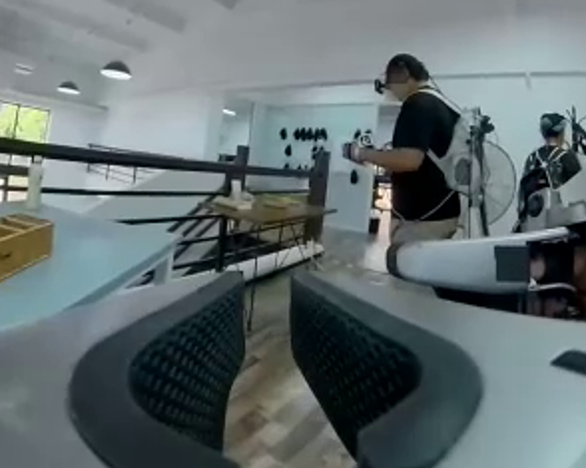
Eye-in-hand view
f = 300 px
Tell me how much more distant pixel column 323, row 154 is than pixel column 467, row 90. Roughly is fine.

By about 1.1 metres.

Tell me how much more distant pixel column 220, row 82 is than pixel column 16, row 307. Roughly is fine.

By about 4.0 metres.

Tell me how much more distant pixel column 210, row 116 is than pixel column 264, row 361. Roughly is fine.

By about 3.1 metres.

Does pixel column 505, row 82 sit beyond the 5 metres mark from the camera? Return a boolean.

false

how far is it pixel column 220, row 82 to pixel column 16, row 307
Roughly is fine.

Just about 4.9 metres.

